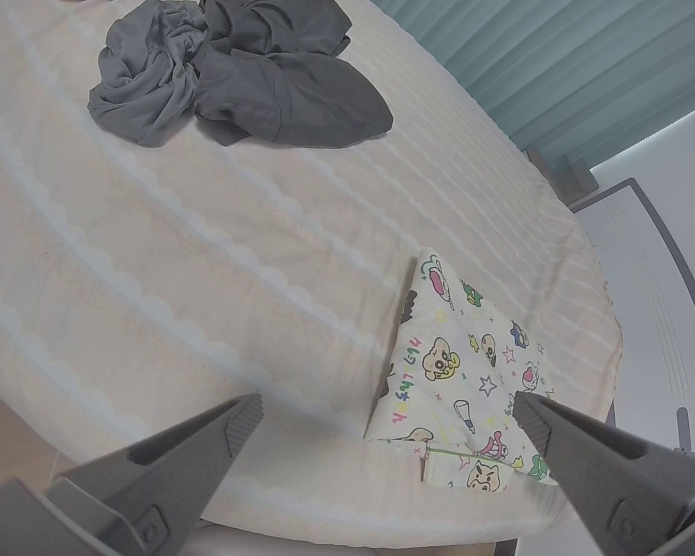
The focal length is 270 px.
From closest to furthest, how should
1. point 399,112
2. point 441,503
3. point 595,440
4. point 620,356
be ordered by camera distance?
point 595,440
point 441,503
point 399,112
point 620,356

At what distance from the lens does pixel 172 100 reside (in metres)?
0.191

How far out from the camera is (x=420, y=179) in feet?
1.384

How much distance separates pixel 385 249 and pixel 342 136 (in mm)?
161

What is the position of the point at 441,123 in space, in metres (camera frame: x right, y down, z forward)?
(0.230, -0.395, 0.593)

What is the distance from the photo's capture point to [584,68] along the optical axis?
81.7cm

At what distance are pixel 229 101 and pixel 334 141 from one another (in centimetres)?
14.8

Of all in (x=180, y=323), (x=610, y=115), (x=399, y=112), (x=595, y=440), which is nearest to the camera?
(x=595, y=440)

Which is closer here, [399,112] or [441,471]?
[441,471]

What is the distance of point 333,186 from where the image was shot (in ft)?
1.024

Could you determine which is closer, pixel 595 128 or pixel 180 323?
pixel 180 323

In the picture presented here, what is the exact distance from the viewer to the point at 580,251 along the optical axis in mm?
686

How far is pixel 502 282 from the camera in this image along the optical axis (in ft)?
1.484

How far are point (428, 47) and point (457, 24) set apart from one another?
20.2cm

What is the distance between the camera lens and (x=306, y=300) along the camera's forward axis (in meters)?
0.245

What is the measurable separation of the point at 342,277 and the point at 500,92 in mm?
1570

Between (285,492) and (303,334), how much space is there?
130mm

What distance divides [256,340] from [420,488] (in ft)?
0.724

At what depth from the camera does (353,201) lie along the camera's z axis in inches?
12.59

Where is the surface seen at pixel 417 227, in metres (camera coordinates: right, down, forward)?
(0.099, -0.073, 0.369)

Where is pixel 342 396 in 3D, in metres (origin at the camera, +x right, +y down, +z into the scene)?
(-0.006, 0.104, 0.227)

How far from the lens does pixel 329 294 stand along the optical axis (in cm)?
25.9

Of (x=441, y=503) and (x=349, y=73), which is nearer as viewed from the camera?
(x=441, y=503)
